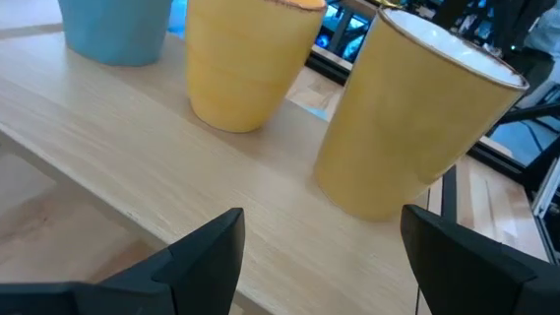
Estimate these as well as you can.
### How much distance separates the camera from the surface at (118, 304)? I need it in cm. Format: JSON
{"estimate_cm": 4.4}

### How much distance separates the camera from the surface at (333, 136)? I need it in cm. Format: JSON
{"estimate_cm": 21.7}

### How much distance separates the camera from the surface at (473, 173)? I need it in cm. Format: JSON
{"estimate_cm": 68.9}

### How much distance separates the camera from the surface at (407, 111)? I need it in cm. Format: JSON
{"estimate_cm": 16.4}

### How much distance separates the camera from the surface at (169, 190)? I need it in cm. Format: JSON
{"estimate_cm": 19.0}

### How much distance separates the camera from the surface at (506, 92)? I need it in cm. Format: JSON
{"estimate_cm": 15.1}

